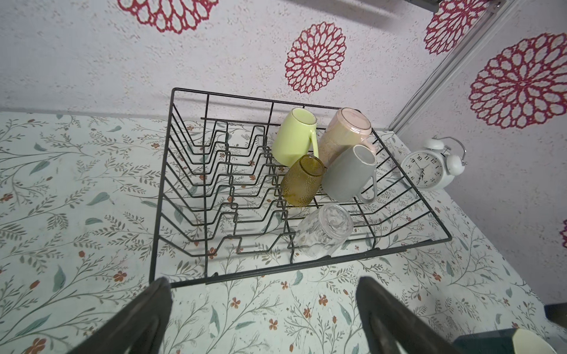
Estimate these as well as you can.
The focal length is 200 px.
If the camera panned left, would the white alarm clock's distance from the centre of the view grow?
Yes.

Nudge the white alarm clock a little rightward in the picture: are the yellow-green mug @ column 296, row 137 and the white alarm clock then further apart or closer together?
Further apart.

